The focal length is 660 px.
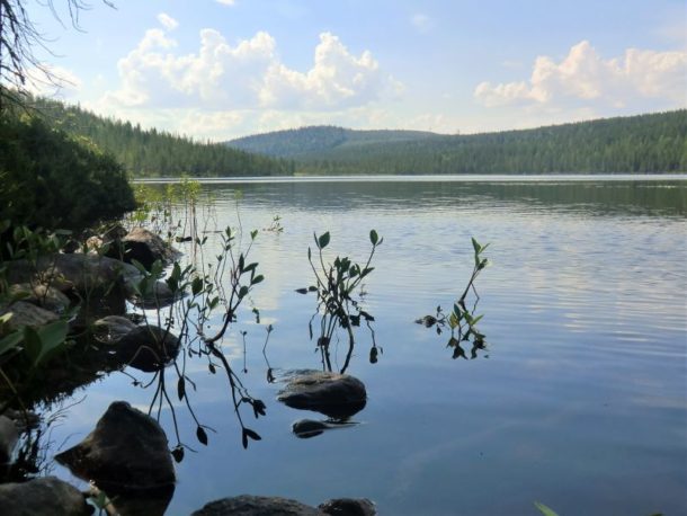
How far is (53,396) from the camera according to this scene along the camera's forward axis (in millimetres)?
9328

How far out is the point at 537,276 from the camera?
19219 millimetres

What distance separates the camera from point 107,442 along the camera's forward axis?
6906mm

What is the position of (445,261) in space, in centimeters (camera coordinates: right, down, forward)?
(348, 13, 2259)

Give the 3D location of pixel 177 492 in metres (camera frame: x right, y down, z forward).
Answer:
(-1.64, 2.32, 6.55)

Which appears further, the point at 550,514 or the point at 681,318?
the point at 681,318

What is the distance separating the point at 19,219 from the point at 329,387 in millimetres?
11741

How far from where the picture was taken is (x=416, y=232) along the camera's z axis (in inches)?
1257

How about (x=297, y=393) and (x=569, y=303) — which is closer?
(x=297, y=393)

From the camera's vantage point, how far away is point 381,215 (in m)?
42.4

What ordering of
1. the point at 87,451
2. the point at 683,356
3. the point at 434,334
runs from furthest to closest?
the point at 434,334
the point at 683,356
the point at 87,451

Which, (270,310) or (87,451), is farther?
(270,310)

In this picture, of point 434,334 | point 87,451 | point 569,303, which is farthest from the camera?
point 569,303

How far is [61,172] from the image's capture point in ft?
63.1

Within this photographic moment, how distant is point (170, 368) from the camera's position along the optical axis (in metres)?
10.7

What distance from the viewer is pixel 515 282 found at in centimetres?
1834

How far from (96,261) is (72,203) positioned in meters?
3.23

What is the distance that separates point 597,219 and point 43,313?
32.7 m

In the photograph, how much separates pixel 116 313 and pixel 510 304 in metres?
9.13

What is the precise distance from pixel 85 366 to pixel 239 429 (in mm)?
3877

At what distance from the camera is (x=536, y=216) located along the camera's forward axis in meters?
39.3

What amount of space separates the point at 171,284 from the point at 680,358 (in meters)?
8.25

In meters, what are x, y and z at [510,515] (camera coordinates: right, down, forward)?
(1.55, 2.39, 6.13)
